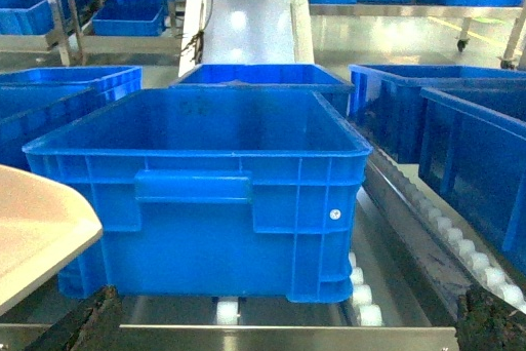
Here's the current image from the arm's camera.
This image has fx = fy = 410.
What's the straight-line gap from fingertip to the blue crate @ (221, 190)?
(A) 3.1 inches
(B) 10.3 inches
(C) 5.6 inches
(B)
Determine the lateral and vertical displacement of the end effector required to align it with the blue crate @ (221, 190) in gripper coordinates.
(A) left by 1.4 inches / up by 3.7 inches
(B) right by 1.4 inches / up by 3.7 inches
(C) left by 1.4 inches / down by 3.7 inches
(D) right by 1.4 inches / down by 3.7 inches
(C)
